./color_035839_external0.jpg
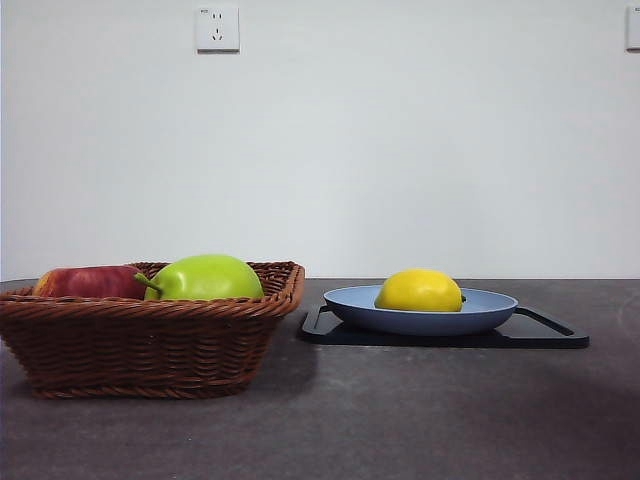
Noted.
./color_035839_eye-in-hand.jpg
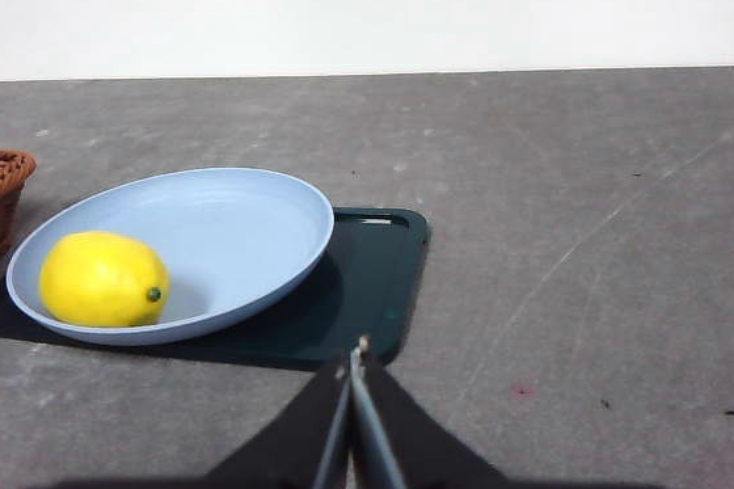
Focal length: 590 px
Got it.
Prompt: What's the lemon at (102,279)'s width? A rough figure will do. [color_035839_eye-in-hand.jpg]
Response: 7 cm.

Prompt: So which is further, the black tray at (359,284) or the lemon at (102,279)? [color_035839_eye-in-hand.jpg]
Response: The black tray.

